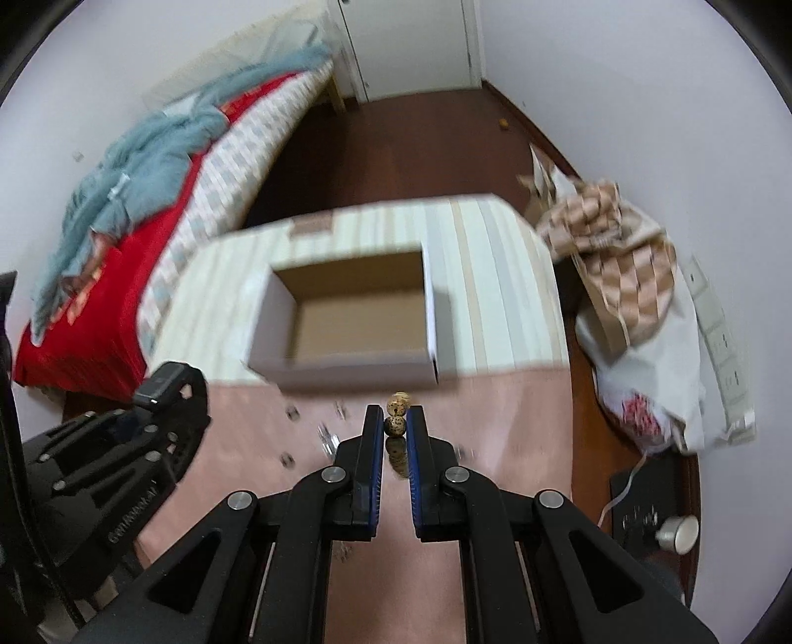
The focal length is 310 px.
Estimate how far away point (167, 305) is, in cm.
44.0
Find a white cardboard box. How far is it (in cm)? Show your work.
Position in the image: (353, 323)
Edges: (338, 259), (342, 389)
Size in pixels = sqrt((342 - 338)**2 + (389 - 259)**2) = 130 px
Actual size ~ 14.1 cm
Depth = focal length * actual size / size in pixels = 310 * 14.1 / 130 = 33.6 cm
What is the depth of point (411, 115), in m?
1.521
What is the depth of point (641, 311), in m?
0.493
